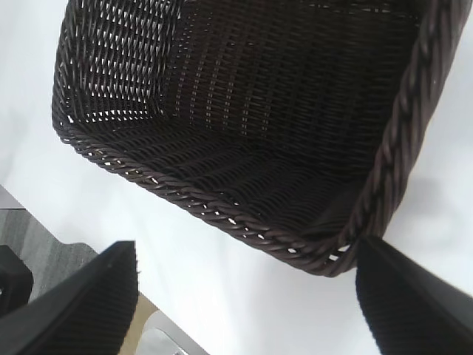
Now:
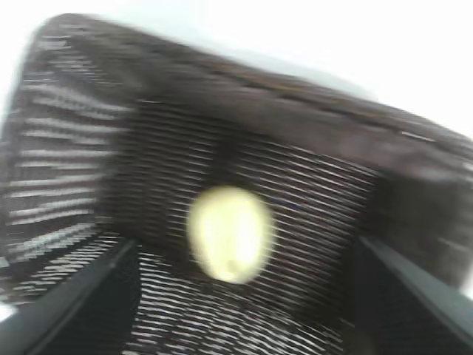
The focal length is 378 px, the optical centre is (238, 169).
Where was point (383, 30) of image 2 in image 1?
out of view
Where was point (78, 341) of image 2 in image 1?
on the gripper
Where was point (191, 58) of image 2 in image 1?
out of view
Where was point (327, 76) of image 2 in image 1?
out of view
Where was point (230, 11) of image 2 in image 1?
out of view
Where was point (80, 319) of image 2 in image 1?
on the gripper
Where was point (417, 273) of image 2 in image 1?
on the gripper
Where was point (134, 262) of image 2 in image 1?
on the gripper
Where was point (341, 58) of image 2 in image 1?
out of view
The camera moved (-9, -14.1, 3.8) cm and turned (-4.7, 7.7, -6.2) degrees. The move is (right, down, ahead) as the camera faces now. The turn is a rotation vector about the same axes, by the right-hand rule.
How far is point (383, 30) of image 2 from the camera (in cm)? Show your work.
Match in image 1: out of view, so can't triangulate
Estimated depth ≈ 27.9 cm
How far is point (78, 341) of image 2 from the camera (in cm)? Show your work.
Match in image 1: it moves with the camera, so can't triangulate
Estimated depth ≈ 8.2 cm
